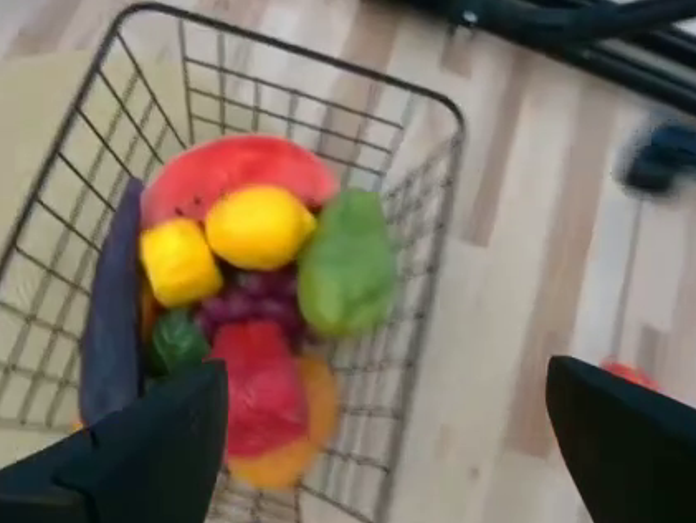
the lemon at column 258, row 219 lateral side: Left
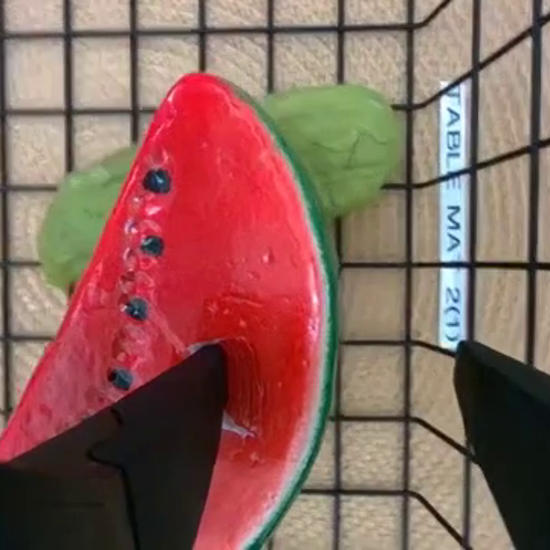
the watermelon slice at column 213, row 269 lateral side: Left
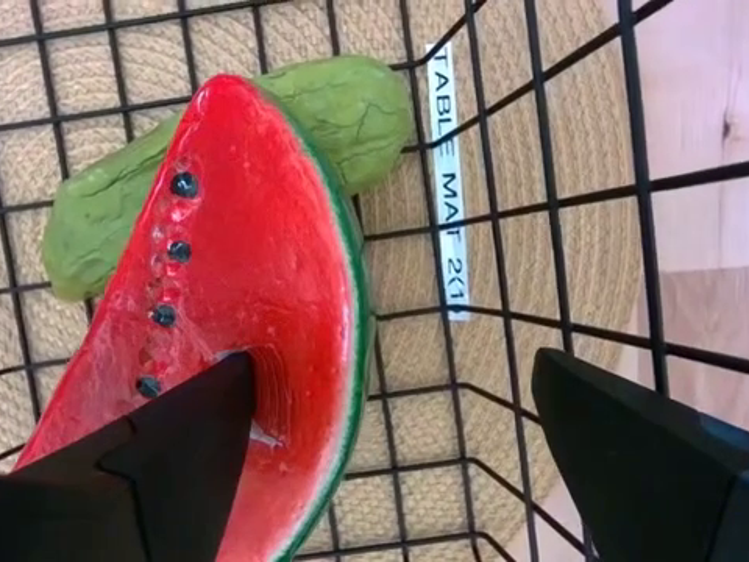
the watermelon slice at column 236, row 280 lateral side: Left
